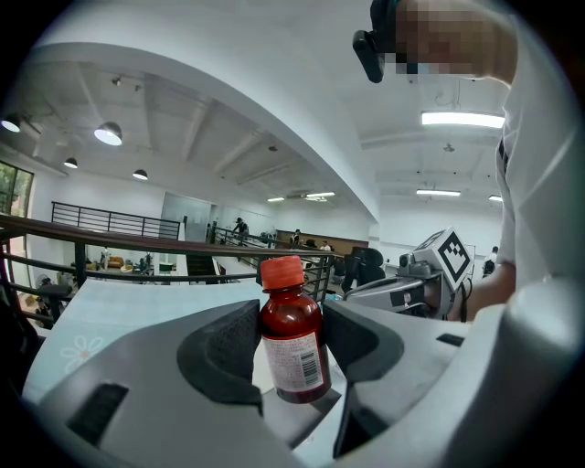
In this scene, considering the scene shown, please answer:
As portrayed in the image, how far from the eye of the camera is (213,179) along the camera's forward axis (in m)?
5.428

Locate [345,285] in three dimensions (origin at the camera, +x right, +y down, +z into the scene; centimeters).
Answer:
(86.9, 84.6, 210.0)

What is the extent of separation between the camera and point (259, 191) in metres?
6.277

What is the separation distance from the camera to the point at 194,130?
2862 mm

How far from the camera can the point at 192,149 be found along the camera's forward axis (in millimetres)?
3824

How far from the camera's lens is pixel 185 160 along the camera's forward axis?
4363mm

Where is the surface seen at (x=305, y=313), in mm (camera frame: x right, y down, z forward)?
(9, 53, 83)

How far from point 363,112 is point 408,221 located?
3924 millimetres

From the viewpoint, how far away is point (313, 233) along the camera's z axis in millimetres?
5976

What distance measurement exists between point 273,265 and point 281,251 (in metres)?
1.228

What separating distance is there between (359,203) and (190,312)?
337.7 centimetres

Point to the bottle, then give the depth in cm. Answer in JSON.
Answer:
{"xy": [291, 341], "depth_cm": 7.7}

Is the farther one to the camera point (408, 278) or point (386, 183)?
point (386, 183)

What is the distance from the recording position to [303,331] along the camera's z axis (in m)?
0.079

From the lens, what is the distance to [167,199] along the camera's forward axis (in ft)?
15.372

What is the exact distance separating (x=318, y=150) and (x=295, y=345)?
1827 mm

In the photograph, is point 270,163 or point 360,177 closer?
point 360,177
